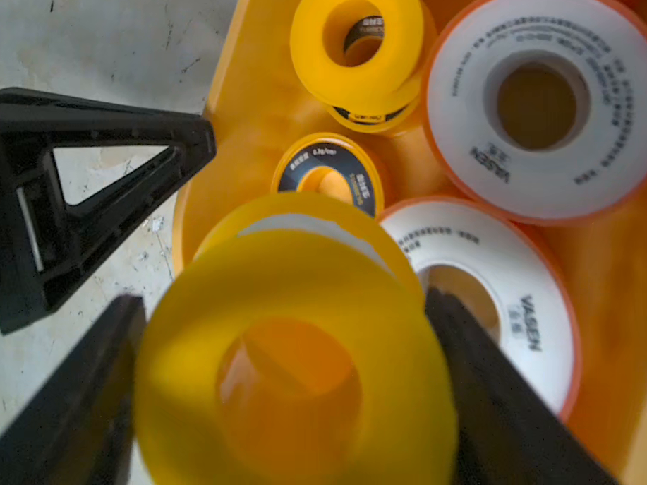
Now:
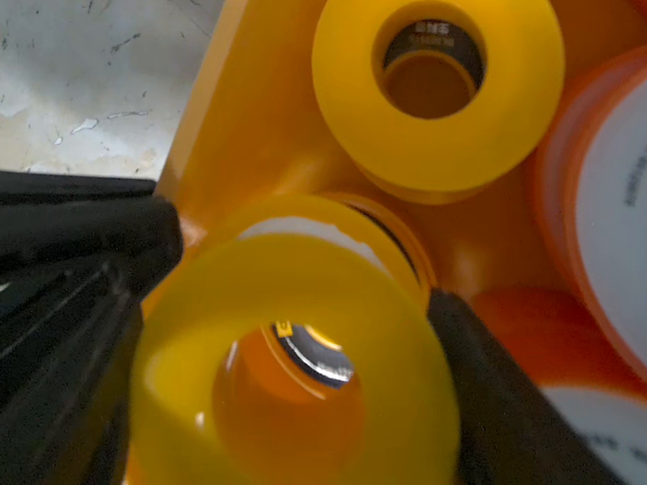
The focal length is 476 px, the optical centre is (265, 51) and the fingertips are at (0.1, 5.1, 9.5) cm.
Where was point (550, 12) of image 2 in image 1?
out of view
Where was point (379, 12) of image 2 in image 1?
[325, 10]
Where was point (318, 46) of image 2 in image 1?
[292, 35]
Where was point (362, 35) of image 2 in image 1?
[316, 24]
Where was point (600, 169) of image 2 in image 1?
[438, 78]
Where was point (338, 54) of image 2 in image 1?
[303, 37]
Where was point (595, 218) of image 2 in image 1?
[437, 106]
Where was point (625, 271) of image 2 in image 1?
[454, 133]
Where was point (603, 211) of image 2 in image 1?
[441, 101]
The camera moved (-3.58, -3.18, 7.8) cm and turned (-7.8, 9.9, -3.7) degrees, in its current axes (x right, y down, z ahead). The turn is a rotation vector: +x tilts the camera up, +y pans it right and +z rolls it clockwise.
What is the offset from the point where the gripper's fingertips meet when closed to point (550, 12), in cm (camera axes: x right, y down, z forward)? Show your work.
Same point in image 1: out of view, so can't triangulate
Depth: about 10.0 cm
Right of the camera = (x - centre x) * depth / focal length = (550 - 265) * 10.0 / 476 = 6.0 cm
Down from the camera = (y - centre y) * depth / focal length = (12 - 51) * 10.0 / 476 = -0.8 cm
Offset = (right, down, depth) - fingertips = (6.0, -0.8, 10.0) - (0.1, 5.1, 9.5) = (5.9, -5.9, 0.5) cm
Would the fingertips close on that exact spot? no
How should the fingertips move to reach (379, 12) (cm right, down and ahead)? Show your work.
Same point in image 1: (325, 10)
Lens distortion: small
Without the rotation = (325, 10) rotated by (7.8, -9.9, 3.7) degrees = (247, -55)
Parallax in x = 247 - 379 = -132 px
Pixels from centre = 247 - 265 = -18 px
Depth = (focal length * move right - pixels from centre * move ahead) / parallax = (476 * (-3.58) - (-18) * 7.8) / (-132) = (-1704.08 - (-140.4)) / (-132) = -1563.68 / (-132) = 11.8 cm
Right of the camera = (x - centre x) * depth / focal length = (379 - 265) * 11.8 / 476 = 2.8 cm
Down from the camera = (y - centre y) * depth / focal length = (12 - 51) * 11.8 / 476 = -1.0 cm
Offset = (right, down, depth) - fingertips = (2.8, -1.0, 11.8) - (0.1, 5.1, 9.5) = (2.7, -6.1, 2.3) cm
Would the fingertips close on that exact spot? no
